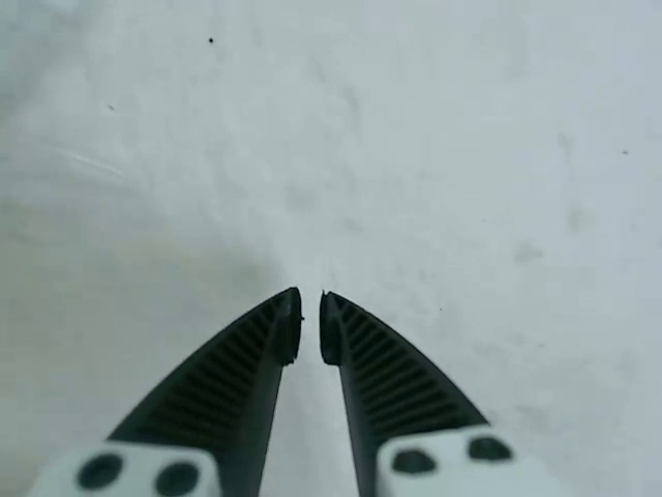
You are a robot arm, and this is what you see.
Input: Compute the depth of pixel (18, 72) in camera coordinates. Report lengths in millimetres. A rough figure will do. Say it as you would aloud.
Output: one hundred forty-four millimetres
